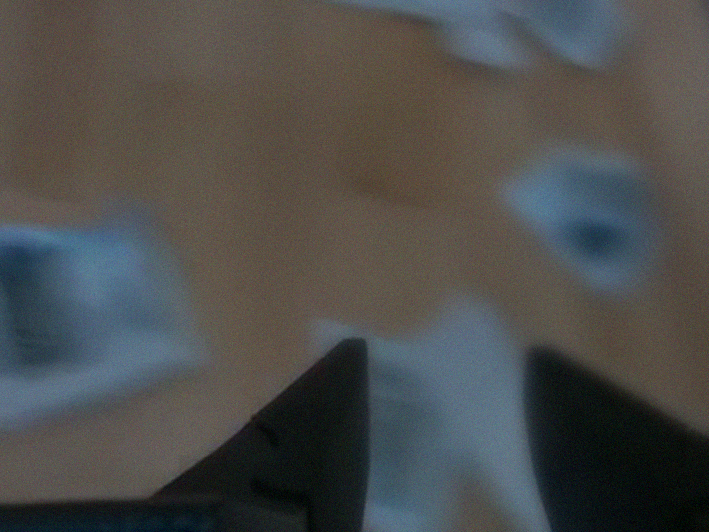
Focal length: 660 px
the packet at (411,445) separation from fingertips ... 3.8 inches
